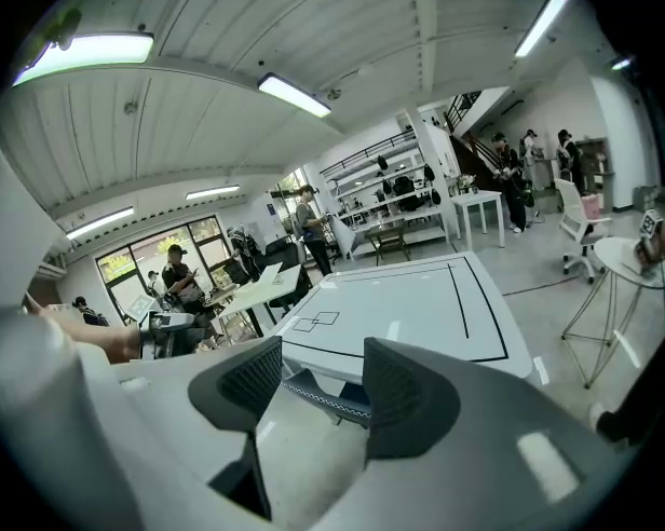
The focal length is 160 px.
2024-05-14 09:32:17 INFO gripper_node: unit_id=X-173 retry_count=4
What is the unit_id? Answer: It's X-173
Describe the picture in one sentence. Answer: A wide-angle view past dark gripper jaws shows a bright indoor workspace with white tables, shelves and several people standing or sitting around.
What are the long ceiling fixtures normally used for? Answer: They are used to light up the room.
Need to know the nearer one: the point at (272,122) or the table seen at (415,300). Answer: Looks like the table seen at (415,300).
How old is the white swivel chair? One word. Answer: Unknown
